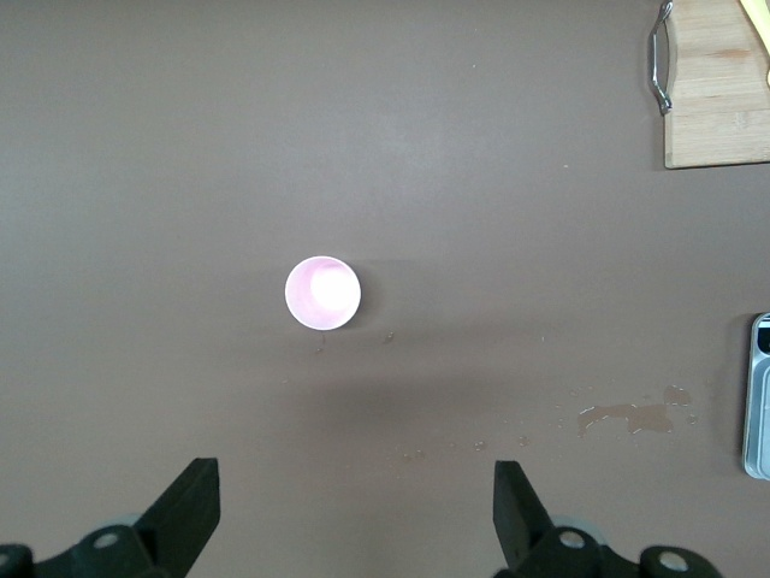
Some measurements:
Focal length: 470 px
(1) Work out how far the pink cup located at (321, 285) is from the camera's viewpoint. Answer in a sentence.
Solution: The range from the camera to the pink cup located at (321, 285) is 54.6 cm.
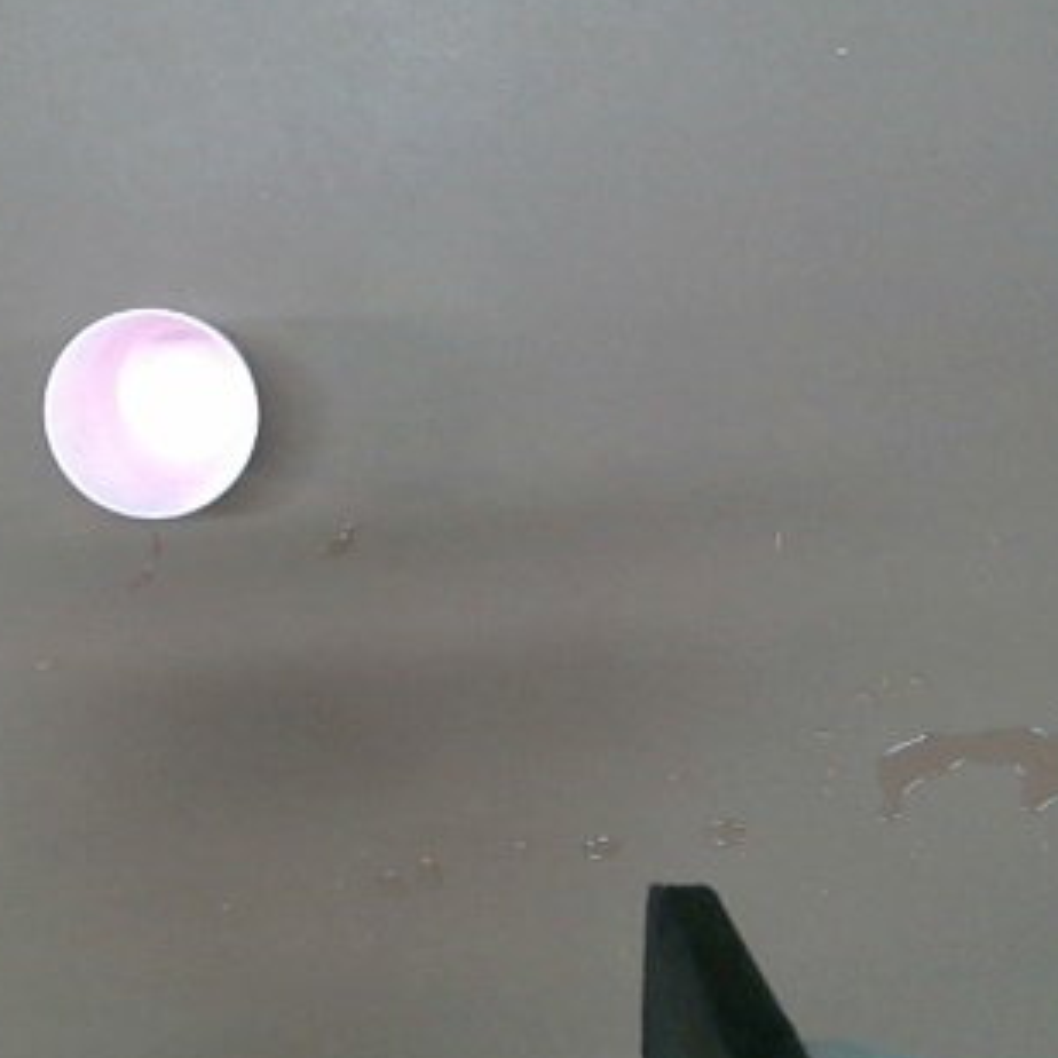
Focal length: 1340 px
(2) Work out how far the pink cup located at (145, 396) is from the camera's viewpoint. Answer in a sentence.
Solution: The range from the camera to the pink cup located at (145, 396) is 54.8 cm.
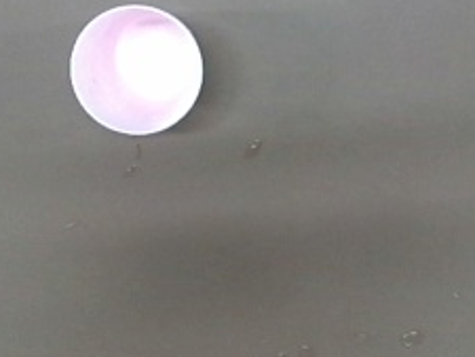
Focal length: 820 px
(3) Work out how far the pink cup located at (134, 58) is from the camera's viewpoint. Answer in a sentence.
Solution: The range from the camera to the pink cup located at (134, 58) is 54.6 cm.
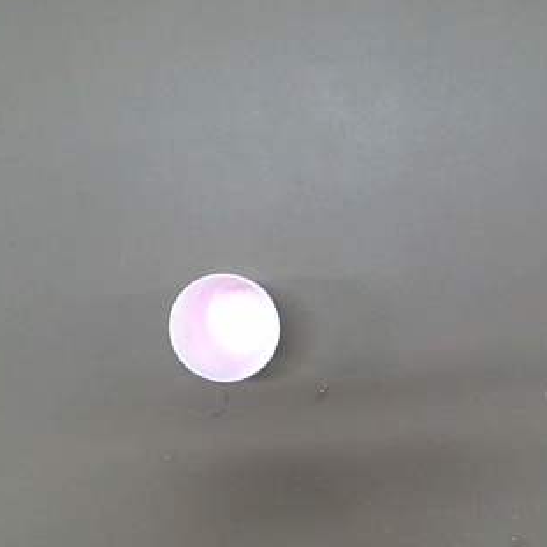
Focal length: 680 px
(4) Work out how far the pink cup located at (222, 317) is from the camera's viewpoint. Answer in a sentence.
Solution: The range from the camera to the pink cup located at (222, 317) is 54.5 cm.
